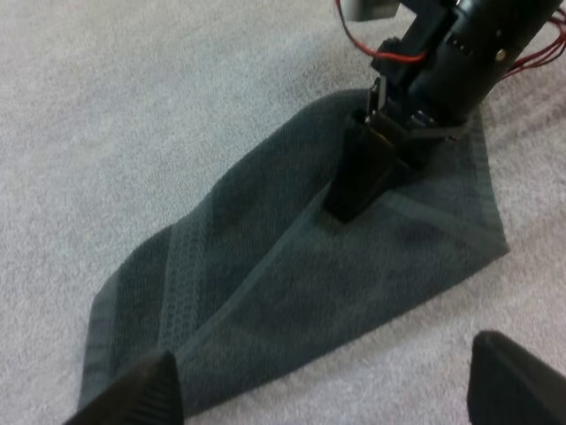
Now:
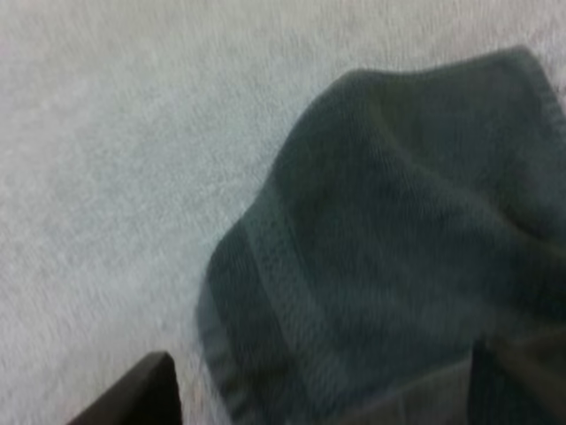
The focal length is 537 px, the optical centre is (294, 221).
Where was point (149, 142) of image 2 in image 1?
[162, 170]
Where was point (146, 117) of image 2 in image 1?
[160, 150]
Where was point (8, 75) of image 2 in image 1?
[45, 114]
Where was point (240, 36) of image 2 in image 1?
[243, 87]
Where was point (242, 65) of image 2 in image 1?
[245, 109]
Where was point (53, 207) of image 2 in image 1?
[76, 223]
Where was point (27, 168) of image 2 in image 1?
[56, 190]
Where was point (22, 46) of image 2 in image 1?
[58, 90]
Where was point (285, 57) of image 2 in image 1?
[281, 105]
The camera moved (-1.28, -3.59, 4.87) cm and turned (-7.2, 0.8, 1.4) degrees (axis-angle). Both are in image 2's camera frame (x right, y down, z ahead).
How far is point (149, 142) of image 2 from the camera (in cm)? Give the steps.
In image 1: (162, 170)
Lens distortion: small
Without the rotation = (162, 170) rotated by (7.2, -0.8, -1.4) degrees = (149, 104)
Parallax in y = 104 - 142 = -38 px
Pixels from centre = 104 - 221 = -117 px
Depth = (focal length * move down - pixels from centre * move ahead) / parallax = (537 * (-3.59) - (-117) * 4.87) / (-38) = (-1927.83 - (-569.79)) / (-38) = -1358.04 / (-38) = 35.7 cm
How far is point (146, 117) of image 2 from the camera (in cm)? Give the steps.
In image 1: (160, 150)
Lens distortion: small
Without the rotation = (160, 150) rotated by (7.2, -0.8, -1.4) degrees = (146, 83)
Parallax in y = 83 - 117 = -34 px
Pixels from centre = 83 - 221 = -138 px
Depth = (focal length * move down - pixels from centre * move ahead) / parallax = (537 * (-3.59) - (-138) * 4.87) / (-34) = (-1927.83 - (-672.06)) / (-34) = -1255.77 / (-34) = 36.9 cm
